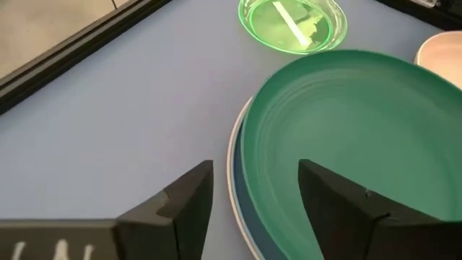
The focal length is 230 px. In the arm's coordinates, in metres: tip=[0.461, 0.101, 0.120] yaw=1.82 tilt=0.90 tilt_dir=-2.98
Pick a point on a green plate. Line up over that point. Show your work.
Green plate: pixel (354, 111)
Going straight down, the gripper lands at: (230, 221)
Error right in the image ≈ 0.135 m
Error up in the image ≈ 0.113 m
Image right, in the arm's axes = (cos(yaw), sin(yaw)) = (cos(1.82), sin(1.82)) = (-0.247, 0.969)
Image up, in the arm's axes = (-sin(yaw), cos(yaw)) = (-0.969, -0.247)
Move = error right × image right + error up × image up = 0.135 × (-0.247, 0.969) + 0.113 × (-0.969, -0.247) = (-0.143, 0.103) m
Goal = tip + move = (0.461, 0.101) + (-0.143, 0.103) = (0.318, 0.204) m
Length of the move = √((-0.143)² + 0.103²) = 0.176 m
Already lined up (within 0.02 m)? 0.176 ≥ 0.02, so no
